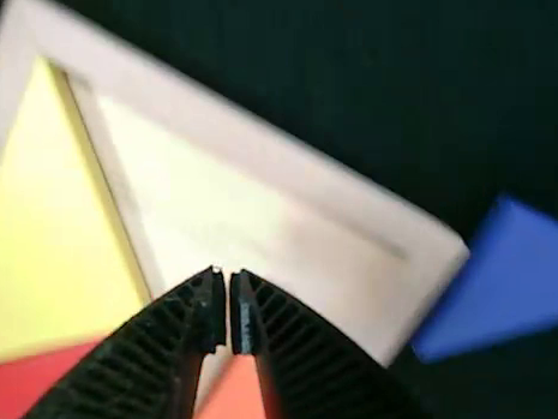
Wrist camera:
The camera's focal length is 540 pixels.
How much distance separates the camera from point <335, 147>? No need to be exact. 14 centimetres
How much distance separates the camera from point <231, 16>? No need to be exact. 13 centimetres
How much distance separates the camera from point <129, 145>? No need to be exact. 14 centimetres
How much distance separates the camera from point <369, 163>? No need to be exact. 14 centimetres
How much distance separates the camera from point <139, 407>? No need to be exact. 9 centimetres
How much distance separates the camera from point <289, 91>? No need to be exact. 14 centimetres
